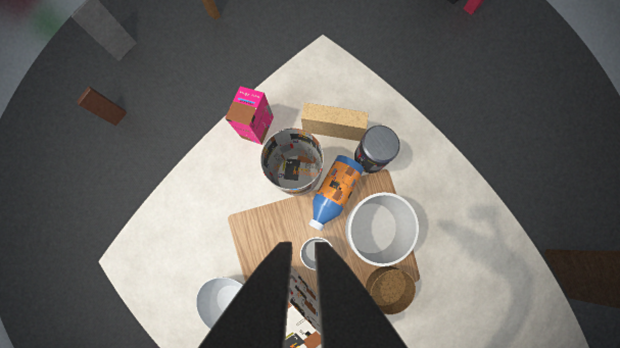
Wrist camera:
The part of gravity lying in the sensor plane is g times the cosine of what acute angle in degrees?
79 deg

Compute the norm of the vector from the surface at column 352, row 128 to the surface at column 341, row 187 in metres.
0.12 m

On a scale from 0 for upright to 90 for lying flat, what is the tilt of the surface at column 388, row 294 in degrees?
90 deg

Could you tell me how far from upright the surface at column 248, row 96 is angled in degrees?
90 deg

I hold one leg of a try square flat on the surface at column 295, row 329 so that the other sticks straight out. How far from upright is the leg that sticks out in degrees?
0 deg

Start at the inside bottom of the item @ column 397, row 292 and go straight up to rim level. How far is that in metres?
0.06 m

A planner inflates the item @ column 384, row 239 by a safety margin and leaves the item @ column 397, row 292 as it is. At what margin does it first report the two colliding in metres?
0.02 m

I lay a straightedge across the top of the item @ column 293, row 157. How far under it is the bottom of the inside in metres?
0.15 m

